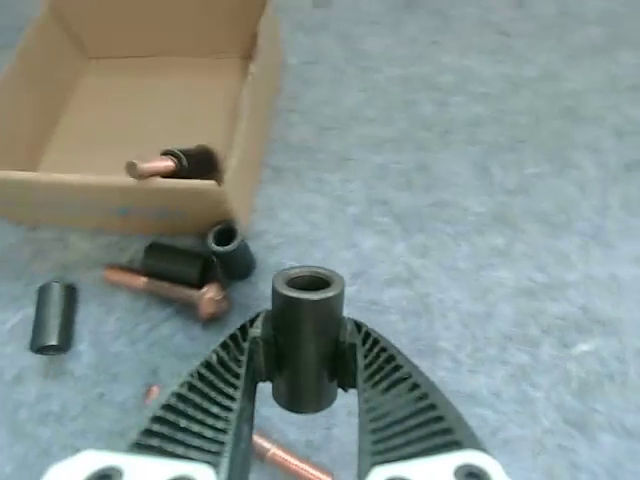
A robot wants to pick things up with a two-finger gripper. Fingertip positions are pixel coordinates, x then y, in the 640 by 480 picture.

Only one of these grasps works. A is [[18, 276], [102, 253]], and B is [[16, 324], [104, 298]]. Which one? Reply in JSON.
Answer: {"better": "B", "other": "misses"}

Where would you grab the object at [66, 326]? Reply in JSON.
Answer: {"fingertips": [[24, 326], [95, 312]]}

